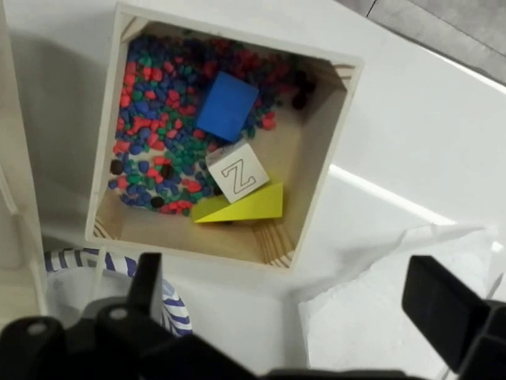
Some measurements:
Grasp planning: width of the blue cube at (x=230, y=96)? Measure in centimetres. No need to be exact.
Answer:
That'd be about 3 centimetres.
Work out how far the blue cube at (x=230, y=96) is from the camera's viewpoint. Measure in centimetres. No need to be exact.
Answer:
I'd estimate 28 centimetres.
